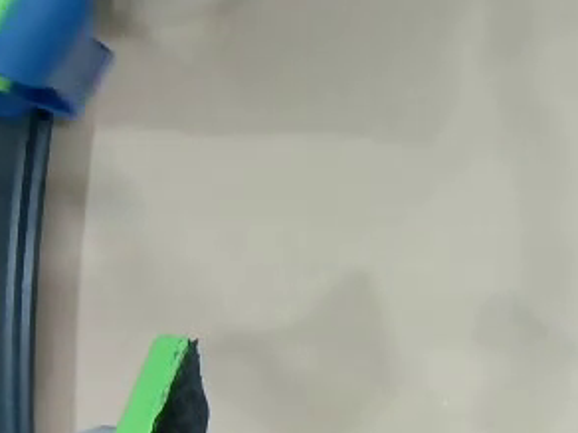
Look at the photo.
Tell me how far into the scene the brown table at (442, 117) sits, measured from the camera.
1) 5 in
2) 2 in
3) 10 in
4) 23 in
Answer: 3
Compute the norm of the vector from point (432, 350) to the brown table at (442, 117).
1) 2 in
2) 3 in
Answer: 2
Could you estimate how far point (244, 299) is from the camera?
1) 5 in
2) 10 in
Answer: 2
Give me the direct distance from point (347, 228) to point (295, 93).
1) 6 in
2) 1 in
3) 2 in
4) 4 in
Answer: 3
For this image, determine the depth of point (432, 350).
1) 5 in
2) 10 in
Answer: 2
